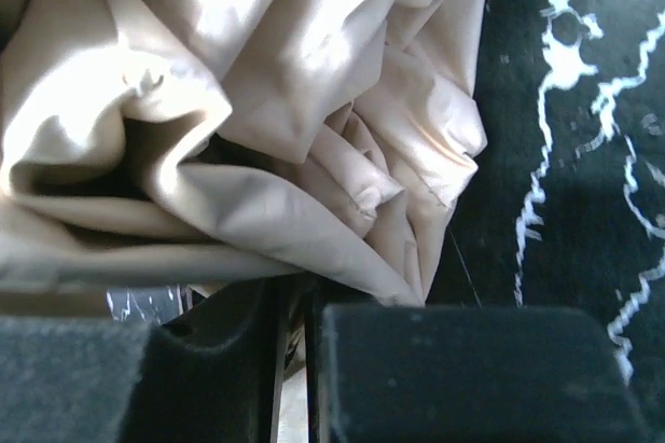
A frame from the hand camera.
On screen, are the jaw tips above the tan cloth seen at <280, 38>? No.
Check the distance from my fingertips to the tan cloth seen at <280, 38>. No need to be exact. Something like 82 mm.
